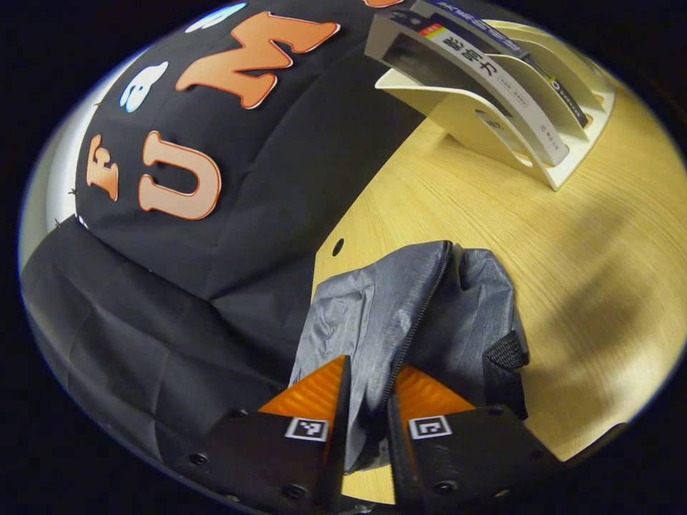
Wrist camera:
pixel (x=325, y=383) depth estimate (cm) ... 9.9
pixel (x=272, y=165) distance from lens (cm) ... 55.6
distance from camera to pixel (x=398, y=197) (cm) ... 44.2
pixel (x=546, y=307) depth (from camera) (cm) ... 12.4
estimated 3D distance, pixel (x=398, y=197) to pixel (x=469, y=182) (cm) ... 18.3
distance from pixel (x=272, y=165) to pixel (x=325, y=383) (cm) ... 60.7
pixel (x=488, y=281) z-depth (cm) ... 15.1
